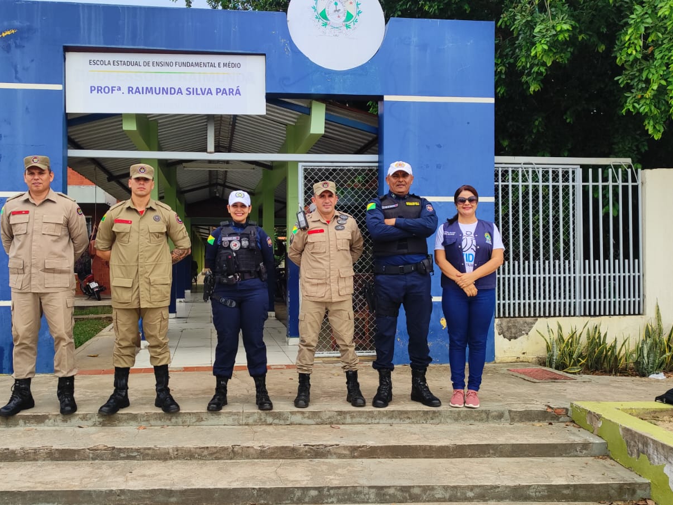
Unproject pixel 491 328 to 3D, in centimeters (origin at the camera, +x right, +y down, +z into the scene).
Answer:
(171, 85, 674)

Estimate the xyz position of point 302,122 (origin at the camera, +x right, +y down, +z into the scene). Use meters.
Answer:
(-0.44, -1.64, 7.48)

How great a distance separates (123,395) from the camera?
175 inches

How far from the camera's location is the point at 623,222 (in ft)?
24.8

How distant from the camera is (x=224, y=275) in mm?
4513

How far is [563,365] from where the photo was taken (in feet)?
21.8

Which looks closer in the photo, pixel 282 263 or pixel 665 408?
pixel 665 408

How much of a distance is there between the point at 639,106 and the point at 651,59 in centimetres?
56

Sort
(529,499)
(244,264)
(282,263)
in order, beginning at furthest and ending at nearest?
(282,263)
(244,264)
(529,499)

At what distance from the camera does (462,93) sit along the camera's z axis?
6.69m

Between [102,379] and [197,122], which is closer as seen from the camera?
[102,379]

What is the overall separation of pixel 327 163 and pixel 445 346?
2.41 metres

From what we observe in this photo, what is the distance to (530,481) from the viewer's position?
3826 mm

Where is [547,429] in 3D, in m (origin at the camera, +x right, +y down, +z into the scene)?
(1.60, 1.34, 4.63)

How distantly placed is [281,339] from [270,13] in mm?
4392

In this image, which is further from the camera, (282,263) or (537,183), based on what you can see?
(282,263)

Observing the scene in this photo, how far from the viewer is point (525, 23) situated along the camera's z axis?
6995mm

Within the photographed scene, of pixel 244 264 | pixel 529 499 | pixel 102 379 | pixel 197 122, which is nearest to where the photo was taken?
pixel 529 499

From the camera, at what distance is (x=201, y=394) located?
5.02 metres

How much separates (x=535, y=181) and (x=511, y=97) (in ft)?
5.66

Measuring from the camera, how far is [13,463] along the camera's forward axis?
3809mm

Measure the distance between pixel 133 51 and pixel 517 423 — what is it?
16.7ft

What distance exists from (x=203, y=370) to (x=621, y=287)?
4934 mm
